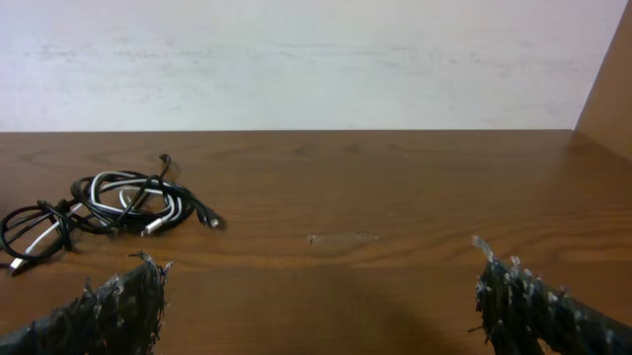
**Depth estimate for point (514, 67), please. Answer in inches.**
It's 22.8 inches away.

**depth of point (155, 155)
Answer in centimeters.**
Estimated at 52.7 centimeters.

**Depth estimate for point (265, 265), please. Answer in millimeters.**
Around 325 millimeters.

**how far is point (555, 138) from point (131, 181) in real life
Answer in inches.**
Roughly 28.9 inches in a straight line.

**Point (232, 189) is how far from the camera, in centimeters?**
Depth: 44.2 centimeters.

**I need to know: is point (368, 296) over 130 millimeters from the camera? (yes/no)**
yes

